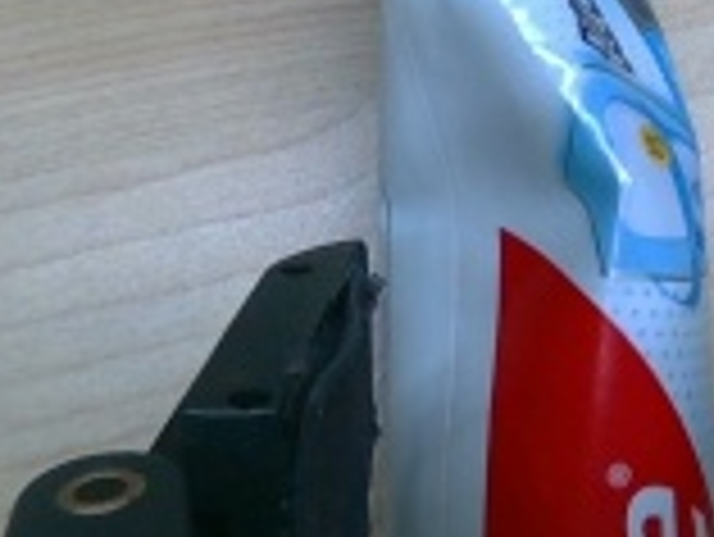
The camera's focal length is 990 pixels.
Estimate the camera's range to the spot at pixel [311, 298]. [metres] 0.09 m
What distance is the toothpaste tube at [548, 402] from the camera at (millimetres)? 104 mm
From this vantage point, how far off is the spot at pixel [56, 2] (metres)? 0.17 m
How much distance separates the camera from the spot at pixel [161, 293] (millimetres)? 150 mm
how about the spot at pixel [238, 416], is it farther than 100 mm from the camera nope
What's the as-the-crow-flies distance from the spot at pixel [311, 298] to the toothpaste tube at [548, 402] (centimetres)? 3 cm
